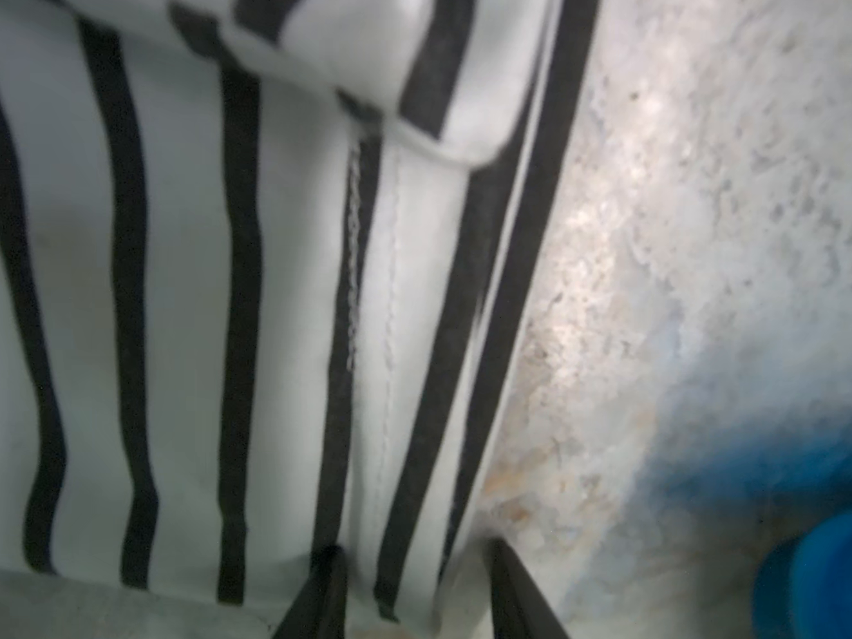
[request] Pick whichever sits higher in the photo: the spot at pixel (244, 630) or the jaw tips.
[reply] The jaw tips.
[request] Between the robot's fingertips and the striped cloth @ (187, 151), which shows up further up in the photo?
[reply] The striped cloth @ (187, 151).
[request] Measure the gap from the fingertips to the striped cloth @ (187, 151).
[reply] Around 8.5cm.
